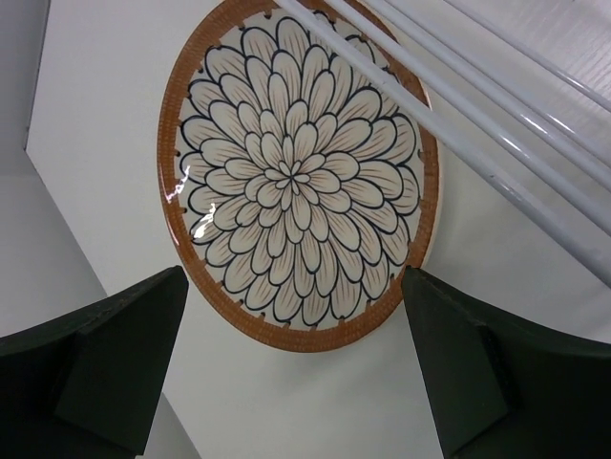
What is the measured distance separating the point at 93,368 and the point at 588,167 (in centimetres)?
18.6

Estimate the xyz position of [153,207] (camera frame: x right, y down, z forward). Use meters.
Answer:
(-0.147, -0.021, 0.353)

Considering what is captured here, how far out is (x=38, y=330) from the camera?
8.6 centimetres

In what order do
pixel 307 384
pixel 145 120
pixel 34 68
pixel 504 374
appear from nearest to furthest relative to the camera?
1. pixel 504 374
2. pixel 307 384
3. pixel 145 120
4. pixel 34 68

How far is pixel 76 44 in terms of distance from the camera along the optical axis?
15.33 inches

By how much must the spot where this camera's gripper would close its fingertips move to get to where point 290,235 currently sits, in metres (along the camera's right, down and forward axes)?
(-0.005, -0.015, 0.098)

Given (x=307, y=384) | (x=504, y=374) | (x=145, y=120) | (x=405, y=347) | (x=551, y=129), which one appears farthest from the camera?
(x=145, y=120)

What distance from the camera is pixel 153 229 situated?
359 millimetres

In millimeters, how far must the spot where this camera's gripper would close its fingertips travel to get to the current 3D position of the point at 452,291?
62

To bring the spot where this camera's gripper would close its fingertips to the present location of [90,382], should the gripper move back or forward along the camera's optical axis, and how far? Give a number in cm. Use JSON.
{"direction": "back", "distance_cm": 6.5}

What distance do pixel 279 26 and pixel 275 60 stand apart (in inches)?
0.80

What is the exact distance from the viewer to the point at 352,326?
0.202m

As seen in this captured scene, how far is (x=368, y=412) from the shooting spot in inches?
9.51

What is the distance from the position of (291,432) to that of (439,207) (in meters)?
0.224

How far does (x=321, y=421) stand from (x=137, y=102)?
31.1 centimetres

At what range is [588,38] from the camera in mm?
146

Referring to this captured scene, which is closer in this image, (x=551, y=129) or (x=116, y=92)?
(x=551, y=129)

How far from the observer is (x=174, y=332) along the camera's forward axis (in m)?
0.136

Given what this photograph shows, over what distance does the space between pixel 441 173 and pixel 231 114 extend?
157 millimetres

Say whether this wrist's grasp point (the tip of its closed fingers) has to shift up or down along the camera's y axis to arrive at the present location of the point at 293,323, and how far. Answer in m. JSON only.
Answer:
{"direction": "down", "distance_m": 0.040}

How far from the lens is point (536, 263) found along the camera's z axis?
0.169 m

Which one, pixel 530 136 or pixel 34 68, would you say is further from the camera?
pixel 34 68

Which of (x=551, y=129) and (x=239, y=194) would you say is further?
(x=239, y=194)

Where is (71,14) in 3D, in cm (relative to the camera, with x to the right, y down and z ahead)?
(-24.8, -22.3, 38.6)

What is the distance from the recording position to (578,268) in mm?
160

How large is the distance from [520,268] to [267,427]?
0.238m

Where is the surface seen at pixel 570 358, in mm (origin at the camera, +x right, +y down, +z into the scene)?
(38, 19, 55)
